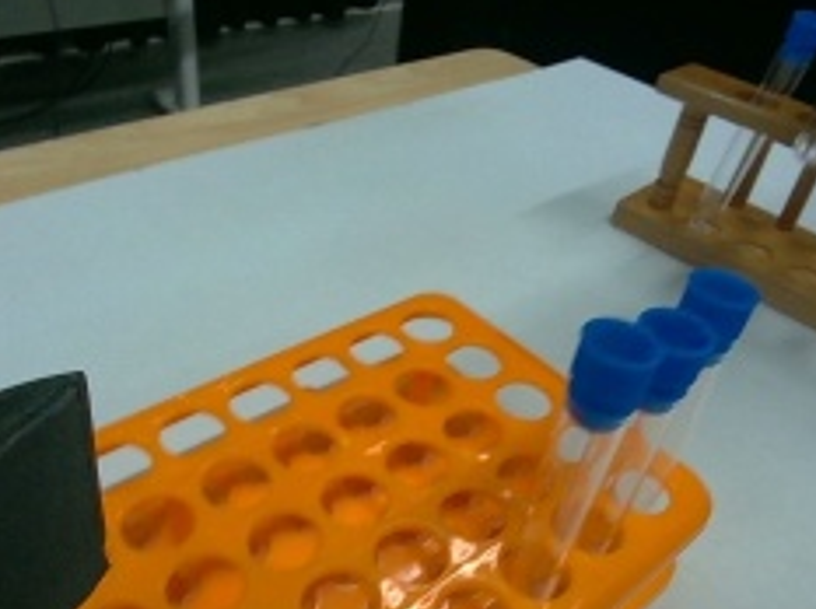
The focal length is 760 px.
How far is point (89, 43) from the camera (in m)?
2.046
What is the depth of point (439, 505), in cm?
20.4
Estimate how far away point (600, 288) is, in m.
0.379
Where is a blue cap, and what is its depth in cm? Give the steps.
Location: (618, 351)
Endpoints: (592, 427), (627, 324)
Size in the image = sqrt((627 - 592)^2 + (427 - 324)^2) = 109 px
Real size ≈ 2.1 cm
Depth = focal length * real size / size in the image = 760 * 2.1 / 109 = 14.6 cm
